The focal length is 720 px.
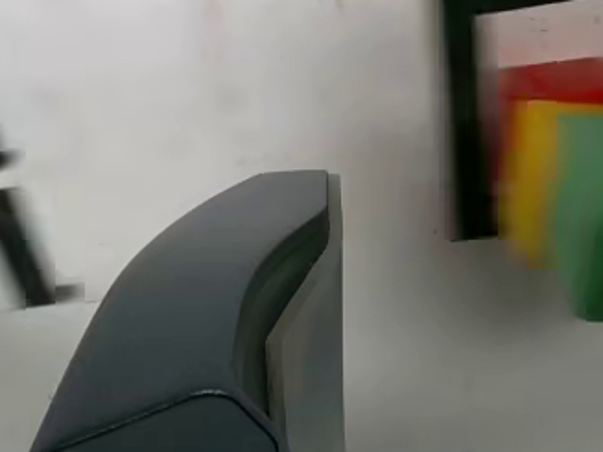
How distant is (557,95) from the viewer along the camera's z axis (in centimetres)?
23.5

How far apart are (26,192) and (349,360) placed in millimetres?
153

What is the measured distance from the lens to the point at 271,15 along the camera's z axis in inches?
10.15

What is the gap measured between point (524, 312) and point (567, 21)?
12.1 cm

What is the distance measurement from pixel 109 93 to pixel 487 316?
0.588 feet

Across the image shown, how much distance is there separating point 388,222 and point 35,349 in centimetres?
16.9

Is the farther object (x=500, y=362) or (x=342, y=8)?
(x=500, y=362)

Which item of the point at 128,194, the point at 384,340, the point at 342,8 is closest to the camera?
the point at 342,8

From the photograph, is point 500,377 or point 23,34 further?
point 500,377

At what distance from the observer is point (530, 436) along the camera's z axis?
33.7 centimetres

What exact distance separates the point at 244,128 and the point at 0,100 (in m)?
0.09

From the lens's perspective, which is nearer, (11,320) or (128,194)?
(128,194)

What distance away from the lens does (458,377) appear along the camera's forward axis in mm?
323

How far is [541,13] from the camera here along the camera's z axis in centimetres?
25.4

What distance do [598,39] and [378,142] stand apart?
3.37 inches

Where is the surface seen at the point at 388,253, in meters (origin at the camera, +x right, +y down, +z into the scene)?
(0.036, 0.012, 0.297)

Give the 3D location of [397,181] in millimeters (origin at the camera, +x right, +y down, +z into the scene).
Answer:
(38, -17, 283)

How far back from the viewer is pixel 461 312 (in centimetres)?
30.8

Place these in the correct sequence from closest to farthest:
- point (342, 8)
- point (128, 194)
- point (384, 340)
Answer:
point (342, 8) → point (128, 194) → point (384, 340)

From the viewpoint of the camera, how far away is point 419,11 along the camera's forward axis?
10.04 inches

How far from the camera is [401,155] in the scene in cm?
27.8

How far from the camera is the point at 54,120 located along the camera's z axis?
27.8 centimetres

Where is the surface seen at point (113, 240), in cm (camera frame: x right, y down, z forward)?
(-7.8, 0.6, 29.9)
